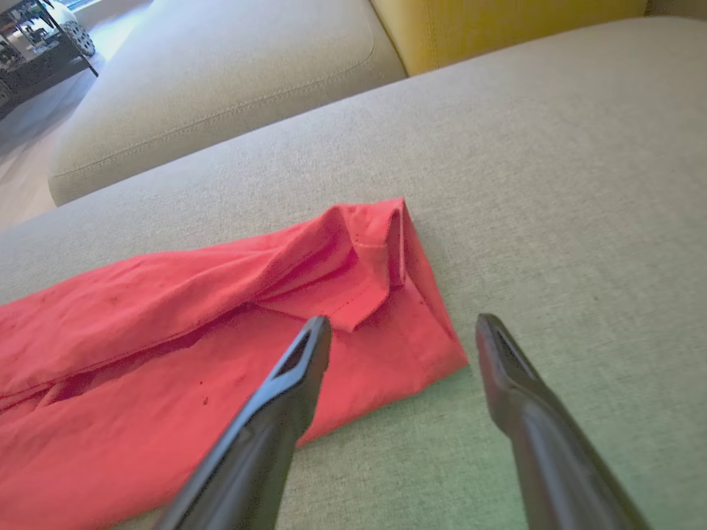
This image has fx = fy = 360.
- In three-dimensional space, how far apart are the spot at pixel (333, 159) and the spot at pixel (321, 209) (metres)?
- approximately 0.054 m
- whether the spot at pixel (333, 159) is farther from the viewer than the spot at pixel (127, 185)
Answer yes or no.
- no
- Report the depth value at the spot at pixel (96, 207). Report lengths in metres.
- approximately 0.346 m
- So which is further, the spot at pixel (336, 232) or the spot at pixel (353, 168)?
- the spot at pixel (353, 168)
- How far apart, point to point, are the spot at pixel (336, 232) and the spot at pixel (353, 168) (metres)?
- approximately 0.089 m
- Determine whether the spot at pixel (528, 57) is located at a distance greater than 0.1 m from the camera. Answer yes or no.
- yes
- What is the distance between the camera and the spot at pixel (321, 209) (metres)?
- approximately 0.238 m
